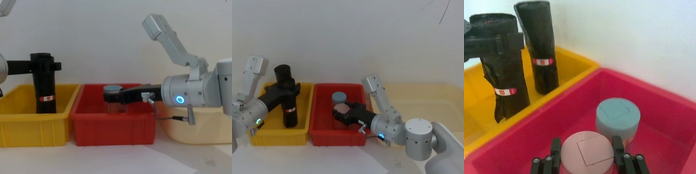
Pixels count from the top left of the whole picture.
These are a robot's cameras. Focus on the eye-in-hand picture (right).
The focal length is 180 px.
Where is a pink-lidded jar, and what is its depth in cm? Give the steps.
Position in the image: (587, 152)
Edges: (561, 155), (613, 154)
Span in the image = sqrt((613 - 561)^2 + (155 - 154)^2) = 52 px
Real span ≈ 4.5 cm
Distance = focal length * real span / span in the image = 180 * 4.5 / 52 = 15.6 cm
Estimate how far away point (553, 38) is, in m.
0.302
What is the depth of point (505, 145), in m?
0.202
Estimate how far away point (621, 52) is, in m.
0.292
